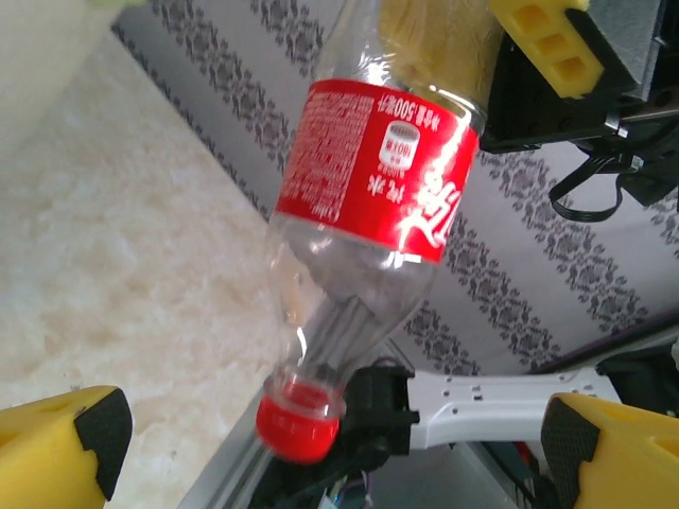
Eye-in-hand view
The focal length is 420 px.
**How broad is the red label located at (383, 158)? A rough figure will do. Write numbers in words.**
Six centimetres.

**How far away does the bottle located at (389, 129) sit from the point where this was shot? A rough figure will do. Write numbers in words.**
Thirteen centimetres.

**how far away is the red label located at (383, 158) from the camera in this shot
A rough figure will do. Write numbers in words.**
Thirteen centimetres.

